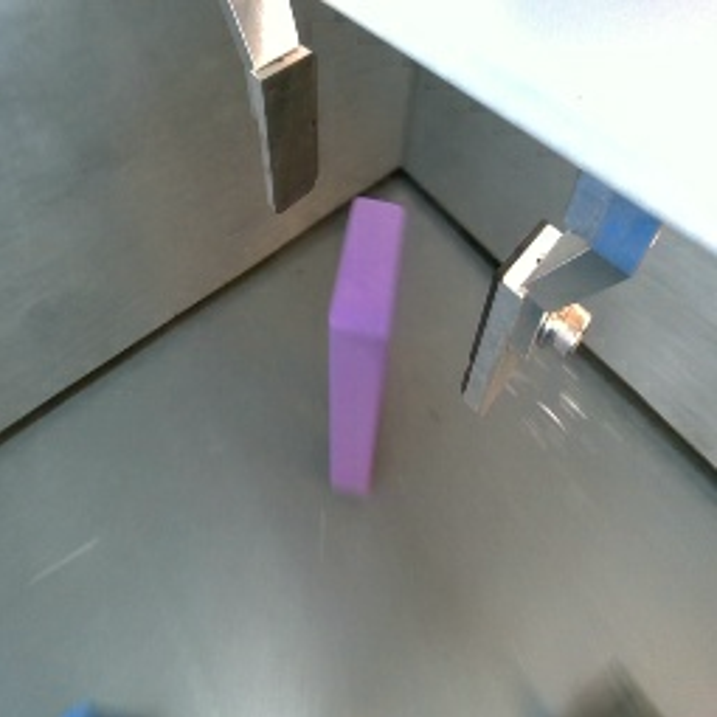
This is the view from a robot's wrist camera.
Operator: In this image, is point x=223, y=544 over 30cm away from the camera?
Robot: No.
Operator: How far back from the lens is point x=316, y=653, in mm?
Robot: ~194mm.
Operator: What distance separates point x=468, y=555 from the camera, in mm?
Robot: ~218mm.
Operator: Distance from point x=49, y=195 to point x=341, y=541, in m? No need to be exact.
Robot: ~0.21m.
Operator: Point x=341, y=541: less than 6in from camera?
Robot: No.
